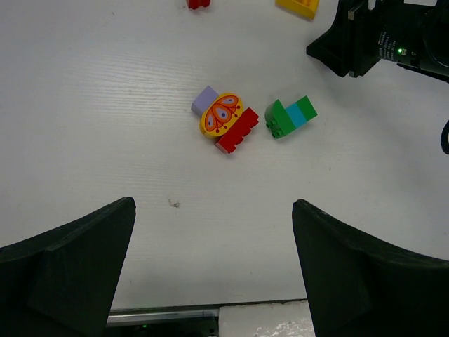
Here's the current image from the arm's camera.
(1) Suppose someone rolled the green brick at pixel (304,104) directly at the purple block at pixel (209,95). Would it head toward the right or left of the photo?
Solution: left
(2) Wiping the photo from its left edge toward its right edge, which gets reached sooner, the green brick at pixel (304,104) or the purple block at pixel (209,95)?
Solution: the purple block
